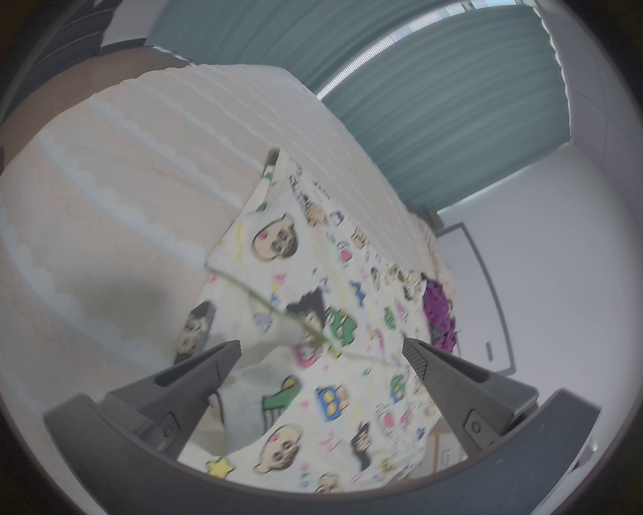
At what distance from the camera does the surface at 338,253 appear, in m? 0.270
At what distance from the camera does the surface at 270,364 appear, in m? 0.124
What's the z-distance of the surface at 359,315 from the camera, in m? 0.229
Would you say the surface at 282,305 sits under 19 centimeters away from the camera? yes
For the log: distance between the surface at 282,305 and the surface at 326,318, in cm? 5.0
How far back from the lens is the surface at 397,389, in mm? 243
